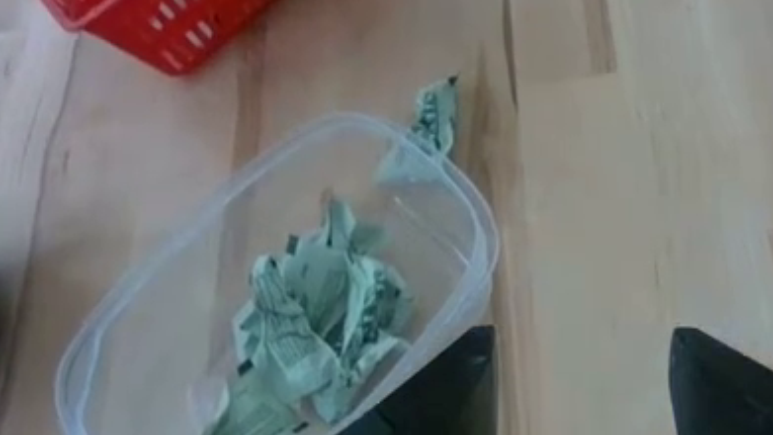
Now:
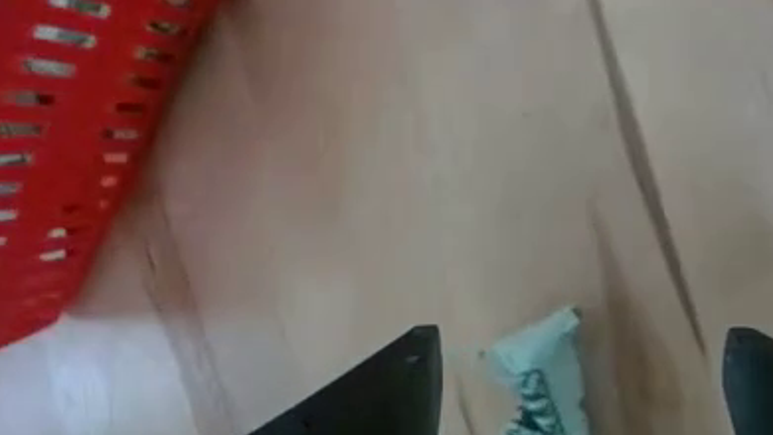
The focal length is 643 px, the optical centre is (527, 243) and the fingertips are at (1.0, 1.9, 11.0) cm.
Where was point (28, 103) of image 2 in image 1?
out of view
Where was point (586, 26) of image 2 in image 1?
out of view
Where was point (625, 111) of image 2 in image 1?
[506, 13]
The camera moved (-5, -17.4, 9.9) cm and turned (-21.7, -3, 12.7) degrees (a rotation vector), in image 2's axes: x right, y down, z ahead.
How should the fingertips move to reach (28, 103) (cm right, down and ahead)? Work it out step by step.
Match in image 1: out of view, so can't triangulate
Depth by eye ≈ 12.4 cm
Right of the camera ≈ -9.8 cm
Down from the camera ≈ -2.7 cm
From the fingertips = (right, down, depth) − fingertips = (-9.8, -2.7, 12.4) − (1.0, 1.9, 11.0) = (-10.8, -4.6, 1.4) cm
Between the fingers? no
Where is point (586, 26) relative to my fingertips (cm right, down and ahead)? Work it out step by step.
Match in image 1: out of view, so can't triangulate
Depth by eye ≈ 13.7 cm
Right of the camera = (x − centre x) × depth / focal length = (586 − 527) × 13.7 / 643 = 1.3 cm
Down from the camera = (y − centre y) × depth / focal length = (26 − 243) × 13.7 / 643 = -4.6 cm
From the fingertips = (right, down, depth) − fingertips = (1.3, -4.6, 13.7) − (1.0, 1.9, 11.0) = (0.3, -6.5, 2.7) cm
Between the fingers? no
